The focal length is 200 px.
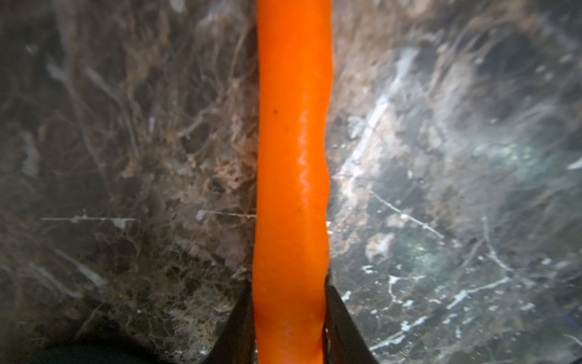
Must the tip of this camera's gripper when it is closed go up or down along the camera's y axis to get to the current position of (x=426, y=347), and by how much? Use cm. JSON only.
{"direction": "down", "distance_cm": 4.4}

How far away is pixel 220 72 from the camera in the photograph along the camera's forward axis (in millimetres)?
58

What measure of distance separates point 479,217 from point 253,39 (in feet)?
0.344

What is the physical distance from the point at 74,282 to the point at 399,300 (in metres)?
0.154

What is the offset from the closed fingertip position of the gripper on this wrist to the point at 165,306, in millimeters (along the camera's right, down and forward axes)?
(-60, 7, 5)

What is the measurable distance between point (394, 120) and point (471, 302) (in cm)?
10.8

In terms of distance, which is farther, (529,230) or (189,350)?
(529,230)

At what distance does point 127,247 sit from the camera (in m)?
0.084

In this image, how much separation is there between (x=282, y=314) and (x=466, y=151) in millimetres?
83

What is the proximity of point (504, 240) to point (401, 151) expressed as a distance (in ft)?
0.224

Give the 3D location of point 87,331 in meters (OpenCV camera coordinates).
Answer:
(-0.105, 0.073, 0.106)

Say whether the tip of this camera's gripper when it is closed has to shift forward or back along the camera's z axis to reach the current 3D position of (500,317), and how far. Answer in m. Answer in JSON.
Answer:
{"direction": "forward", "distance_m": 0.018}

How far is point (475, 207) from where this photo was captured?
81 mm

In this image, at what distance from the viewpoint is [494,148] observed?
0.071 m

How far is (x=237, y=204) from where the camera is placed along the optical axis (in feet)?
0.252

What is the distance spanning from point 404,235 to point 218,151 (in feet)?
0.265

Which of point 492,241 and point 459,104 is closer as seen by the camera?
point 459,104

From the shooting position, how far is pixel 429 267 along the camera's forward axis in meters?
0.095

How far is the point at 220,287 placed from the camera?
95mm

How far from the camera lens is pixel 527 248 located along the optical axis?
0.092m

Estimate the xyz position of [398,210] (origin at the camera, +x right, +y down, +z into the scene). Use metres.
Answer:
(0.044, 0.011, 0.081)

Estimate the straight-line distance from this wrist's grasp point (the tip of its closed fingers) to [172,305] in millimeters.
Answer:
57

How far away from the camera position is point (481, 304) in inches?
4.25

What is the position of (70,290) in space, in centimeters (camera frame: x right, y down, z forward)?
(-10.0, 4.7, 9.3)
